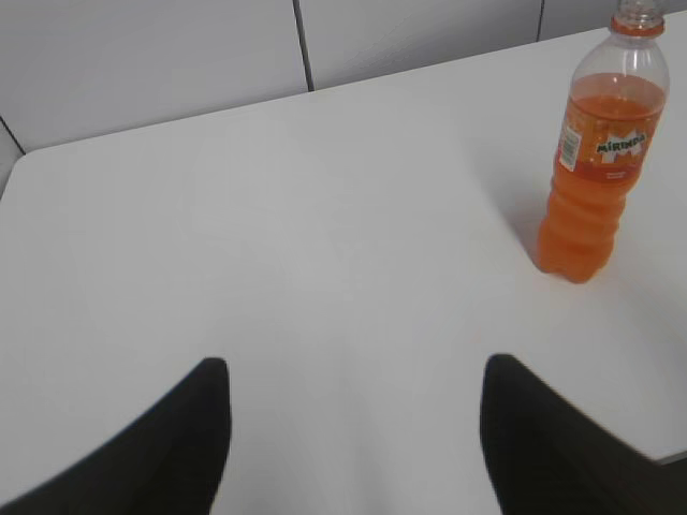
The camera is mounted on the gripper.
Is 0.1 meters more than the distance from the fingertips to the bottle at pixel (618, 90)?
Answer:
No.
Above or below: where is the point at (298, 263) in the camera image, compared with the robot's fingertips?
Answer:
In the camera image, the point at (298, 263) is above the robot's fingertips.
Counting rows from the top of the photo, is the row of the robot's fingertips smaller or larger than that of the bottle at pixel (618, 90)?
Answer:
The row number is larger for the robot's fingertips.
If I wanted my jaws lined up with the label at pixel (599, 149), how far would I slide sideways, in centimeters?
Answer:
Roughly 17.2 centimeters to the right.
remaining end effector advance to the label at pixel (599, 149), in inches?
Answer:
Close to 10.5 inches.
